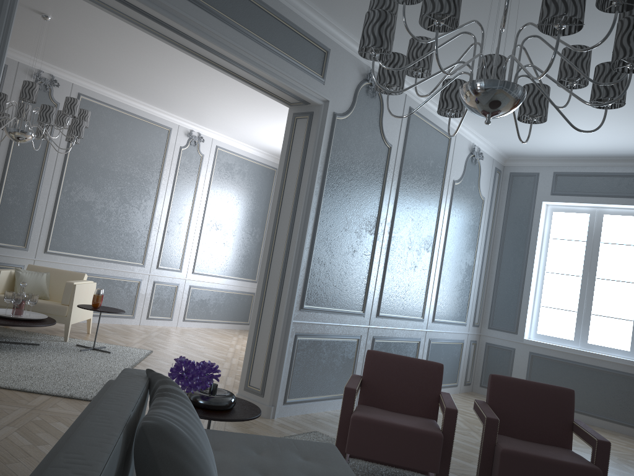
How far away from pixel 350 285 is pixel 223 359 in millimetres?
2034

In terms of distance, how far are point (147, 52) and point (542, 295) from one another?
4.85 m

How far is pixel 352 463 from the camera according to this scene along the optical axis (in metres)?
3.03

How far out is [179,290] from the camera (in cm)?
749

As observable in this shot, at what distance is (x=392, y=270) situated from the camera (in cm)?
476

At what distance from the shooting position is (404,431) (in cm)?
262

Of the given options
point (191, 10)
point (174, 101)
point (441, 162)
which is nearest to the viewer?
point (191, 10)

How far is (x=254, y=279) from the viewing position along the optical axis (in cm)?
856

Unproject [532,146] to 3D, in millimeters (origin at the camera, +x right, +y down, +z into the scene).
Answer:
(2297, -873, 5861)

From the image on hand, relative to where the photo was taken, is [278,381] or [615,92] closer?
[615,92]

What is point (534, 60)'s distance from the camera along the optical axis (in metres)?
3.86

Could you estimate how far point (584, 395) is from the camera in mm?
5583

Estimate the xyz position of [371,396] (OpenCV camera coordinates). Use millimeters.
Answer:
(307, 951, 3111)

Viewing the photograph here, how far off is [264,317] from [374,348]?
1216 millimetres

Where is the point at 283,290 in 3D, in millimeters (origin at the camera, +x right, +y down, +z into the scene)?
(-229, 428, 3797)

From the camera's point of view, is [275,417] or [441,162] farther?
[441,162]

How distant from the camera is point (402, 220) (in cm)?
482

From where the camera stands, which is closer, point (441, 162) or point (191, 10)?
point (191, 10)

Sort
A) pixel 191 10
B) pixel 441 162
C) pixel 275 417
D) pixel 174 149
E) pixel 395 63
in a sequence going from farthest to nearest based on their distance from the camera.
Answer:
1. pixel 174 149
2. pixel 441 162
3. pixel 275 417
4. pixel 191 10
5. pixel 395 63

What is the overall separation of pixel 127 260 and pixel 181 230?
0.86 meters

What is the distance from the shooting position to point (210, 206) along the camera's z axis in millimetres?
7789

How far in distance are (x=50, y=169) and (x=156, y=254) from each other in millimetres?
1722

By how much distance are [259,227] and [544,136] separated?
4.53 meters
